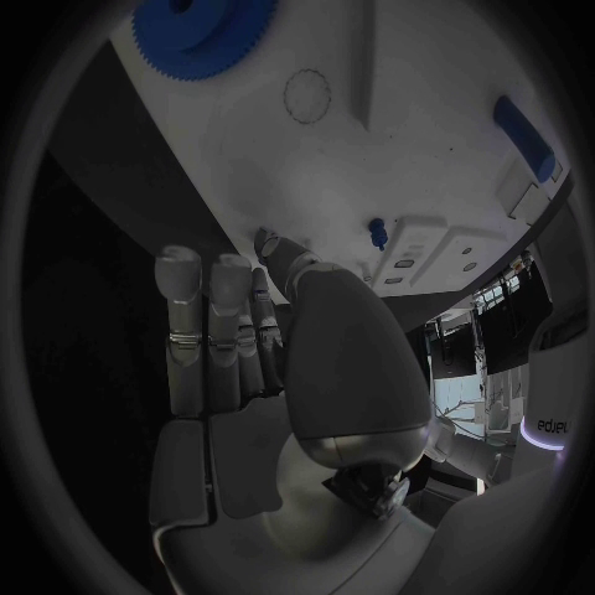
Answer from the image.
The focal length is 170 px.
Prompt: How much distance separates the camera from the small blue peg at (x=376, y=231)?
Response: 12.6 centimeters

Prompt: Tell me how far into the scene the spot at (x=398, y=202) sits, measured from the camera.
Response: 10.9 centimeters

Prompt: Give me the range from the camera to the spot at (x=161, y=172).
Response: 8.5 centimeters

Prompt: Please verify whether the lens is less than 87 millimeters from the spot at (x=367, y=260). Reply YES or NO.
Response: NO

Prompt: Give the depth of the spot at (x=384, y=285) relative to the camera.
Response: 21.8 centimeters

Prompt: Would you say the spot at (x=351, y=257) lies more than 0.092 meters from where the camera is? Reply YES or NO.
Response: YES

